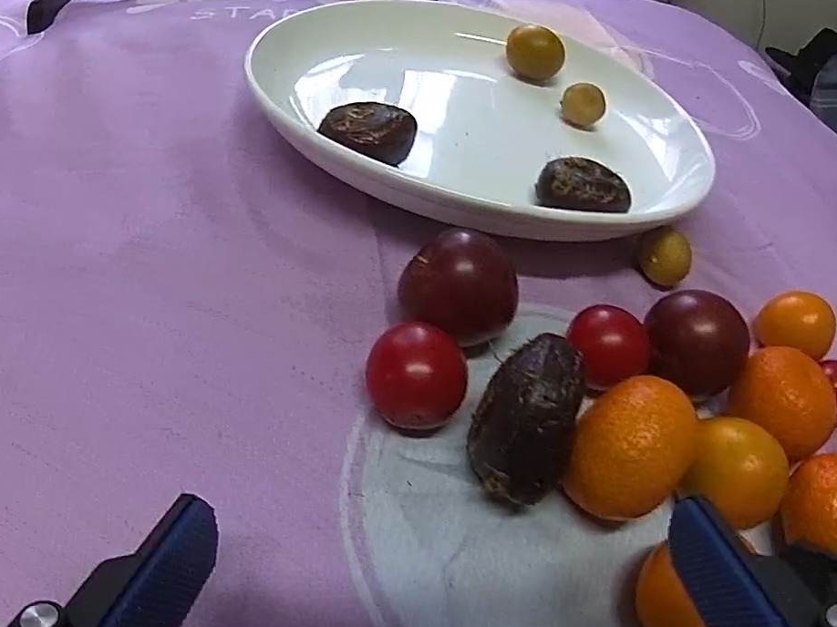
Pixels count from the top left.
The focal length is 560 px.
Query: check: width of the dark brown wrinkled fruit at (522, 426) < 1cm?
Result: nope
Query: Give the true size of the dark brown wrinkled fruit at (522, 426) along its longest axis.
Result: It comes to about 4.6cm.
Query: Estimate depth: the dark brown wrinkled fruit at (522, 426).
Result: Depth: 14.1cm.
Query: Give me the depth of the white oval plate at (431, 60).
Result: Approximately 32.8cm.
